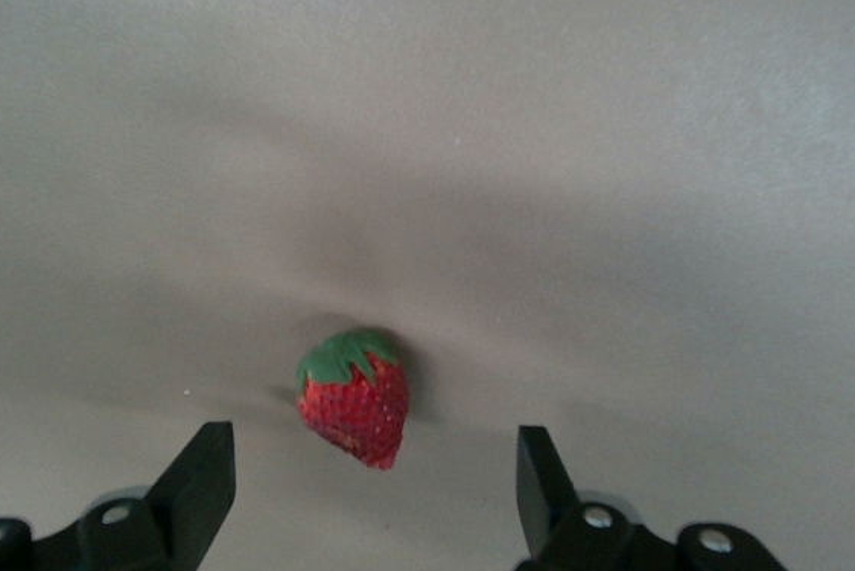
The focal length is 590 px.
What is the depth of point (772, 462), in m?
0.19
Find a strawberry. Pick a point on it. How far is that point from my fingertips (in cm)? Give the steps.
Where the fingertips would meet: at (380, 446), depth ≈ 16.4 cm
Strawberry: at (356, 401), depth ≈ 15.8 cm
Ahead = object depth - fingertip depth = 15.8 - 16.4 = -0.6 cm
Right of the fingertips ≈ -0.6 cm
Down from the fingertips ≈ -1.4 cm
Straight-line distance = √(ahead² + right² + down²) = √((-0.6)² + (-0.6)² + (-1.4)²) = 1.6 cm
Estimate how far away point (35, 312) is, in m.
0.18
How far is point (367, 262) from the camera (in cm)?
17.4
